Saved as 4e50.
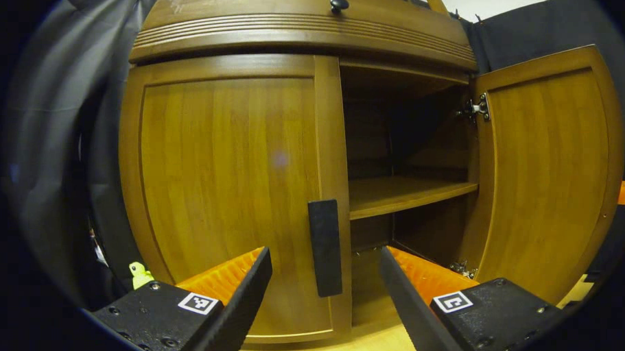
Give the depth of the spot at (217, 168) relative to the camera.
About 20.4 centimeters from the camera.
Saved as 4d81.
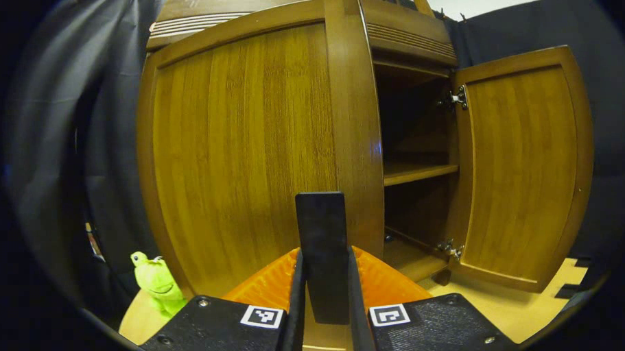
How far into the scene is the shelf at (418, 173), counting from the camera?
Estimated at 34.7 centimeters.
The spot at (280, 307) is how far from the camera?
About 7.6 centimeters from the camera.
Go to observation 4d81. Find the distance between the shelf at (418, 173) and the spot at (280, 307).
They're about 34.1 centimeters apart.
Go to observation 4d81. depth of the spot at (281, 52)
Estimated at 14.2 centimeters.
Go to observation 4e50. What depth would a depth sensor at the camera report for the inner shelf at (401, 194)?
Close to 32.5 centimeters.
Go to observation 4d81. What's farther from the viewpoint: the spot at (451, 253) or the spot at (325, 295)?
The spot at (451, 253), I'd say.
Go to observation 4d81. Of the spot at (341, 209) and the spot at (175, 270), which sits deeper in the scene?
The spot at (175, 270), it's more distant.
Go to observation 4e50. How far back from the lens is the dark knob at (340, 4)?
Roughly 18.5 centimeters from the viewpoint.
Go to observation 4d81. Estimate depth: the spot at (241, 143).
The spot at (241, 143) sits about 15.2 centimeters away.
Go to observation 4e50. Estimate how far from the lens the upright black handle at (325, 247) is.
Somewhere near 20.4 centimeters.
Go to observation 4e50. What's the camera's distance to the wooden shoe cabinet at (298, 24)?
19.6 centimeters or so.
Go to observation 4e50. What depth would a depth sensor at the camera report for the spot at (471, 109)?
About 28.9 centimeters.
